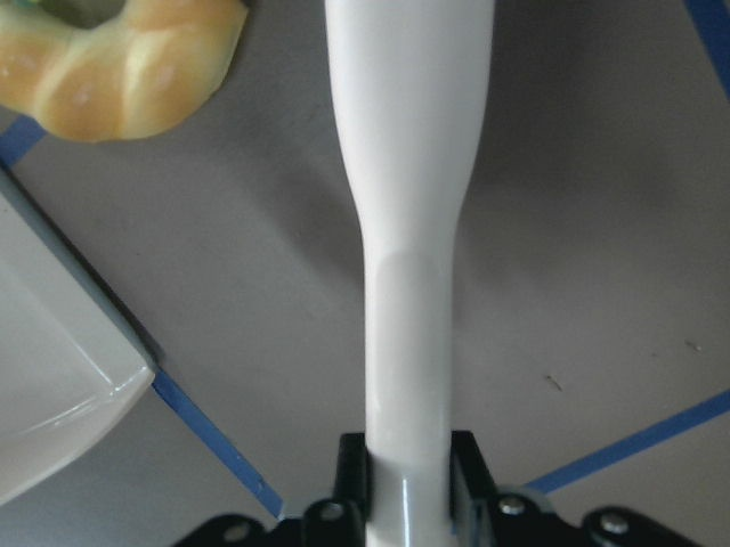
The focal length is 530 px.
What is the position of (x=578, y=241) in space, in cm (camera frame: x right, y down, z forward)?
(7.5, -1.0, 19.0)

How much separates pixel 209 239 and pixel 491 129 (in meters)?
0.109

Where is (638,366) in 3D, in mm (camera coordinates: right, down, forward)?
(105, 38, 208)

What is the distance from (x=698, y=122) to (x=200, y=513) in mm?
263

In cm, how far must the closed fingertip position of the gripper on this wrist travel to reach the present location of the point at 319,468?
8.8

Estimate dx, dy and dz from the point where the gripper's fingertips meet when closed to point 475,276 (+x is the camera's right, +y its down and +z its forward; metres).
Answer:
(0.028, -0.058, 0.038)

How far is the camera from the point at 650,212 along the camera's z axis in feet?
0.607

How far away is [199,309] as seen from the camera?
0.686 feet

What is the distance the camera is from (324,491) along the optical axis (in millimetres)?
241

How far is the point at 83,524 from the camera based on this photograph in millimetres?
257

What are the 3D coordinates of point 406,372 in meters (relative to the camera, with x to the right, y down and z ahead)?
(0.009, 0.026, 0.134)

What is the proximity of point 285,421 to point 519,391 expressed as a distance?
0.326ft

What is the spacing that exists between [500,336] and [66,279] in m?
0.171

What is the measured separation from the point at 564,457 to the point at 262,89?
0.192m

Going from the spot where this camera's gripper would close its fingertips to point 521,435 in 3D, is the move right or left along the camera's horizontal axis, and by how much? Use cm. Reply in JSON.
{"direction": "right", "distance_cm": 5.3}

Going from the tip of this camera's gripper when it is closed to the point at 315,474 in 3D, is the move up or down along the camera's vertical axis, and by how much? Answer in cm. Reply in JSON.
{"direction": "down", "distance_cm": 3.2}

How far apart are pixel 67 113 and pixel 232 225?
0.204 feet

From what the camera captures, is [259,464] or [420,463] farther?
[259,464]

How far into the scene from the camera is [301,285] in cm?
20.3

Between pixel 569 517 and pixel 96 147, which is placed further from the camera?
pixel 569 517

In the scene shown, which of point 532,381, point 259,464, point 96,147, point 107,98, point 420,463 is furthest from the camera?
point 259,464

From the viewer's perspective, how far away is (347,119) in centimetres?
12.9

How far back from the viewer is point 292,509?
244 mm

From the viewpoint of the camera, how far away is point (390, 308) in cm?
13.4

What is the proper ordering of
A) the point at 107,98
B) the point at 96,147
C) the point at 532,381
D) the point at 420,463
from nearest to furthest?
the point at 420,463, the point at 107,98, the point at 96,147, the point at 532,381

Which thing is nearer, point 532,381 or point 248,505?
point 532,381

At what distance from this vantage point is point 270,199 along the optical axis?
0.190m
